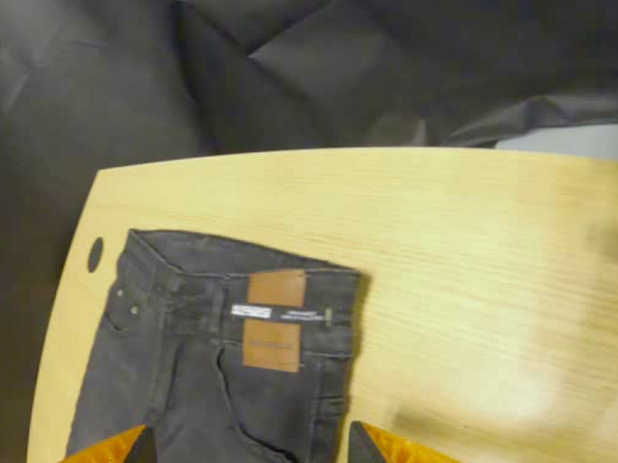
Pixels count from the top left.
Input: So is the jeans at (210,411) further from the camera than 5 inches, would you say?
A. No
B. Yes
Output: B
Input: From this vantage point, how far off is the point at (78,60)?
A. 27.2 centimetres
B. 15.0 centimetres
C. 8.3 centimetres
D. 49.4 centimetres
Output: D
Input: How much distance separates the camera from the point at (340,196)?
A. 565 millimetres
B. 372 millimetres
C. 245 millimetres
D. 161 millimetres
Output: C
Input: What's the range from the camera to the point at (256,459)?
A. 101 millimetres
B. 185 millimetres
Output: B
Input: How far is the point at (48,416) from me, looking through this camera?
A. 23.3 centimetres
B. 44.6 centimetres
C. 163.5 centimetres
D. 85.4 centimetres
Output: B
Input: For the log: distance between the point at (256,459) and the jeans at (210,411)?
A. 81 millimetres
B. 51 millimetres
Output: B
